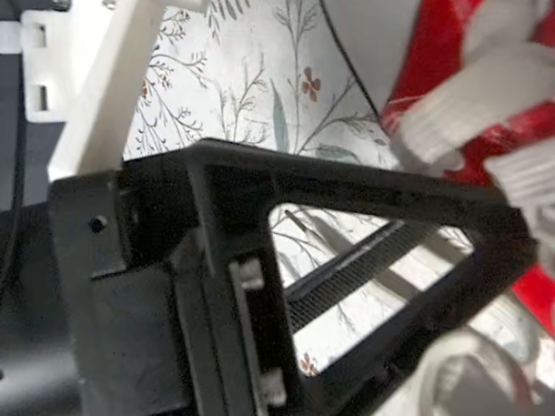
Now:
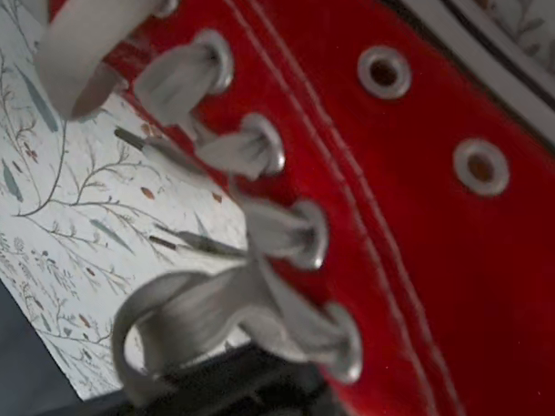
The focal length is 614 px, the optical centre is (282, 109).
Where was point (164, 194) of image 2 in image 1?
hidden
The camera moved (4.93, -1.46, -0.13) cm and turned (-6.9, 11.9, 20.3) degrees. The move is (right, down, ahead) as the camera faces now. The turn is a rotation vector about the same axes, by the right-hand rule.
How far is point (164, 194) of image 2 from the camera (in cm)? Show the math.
In image 1: hidden, so can't triangulate
Estimated depth ≈ 25.2 cm
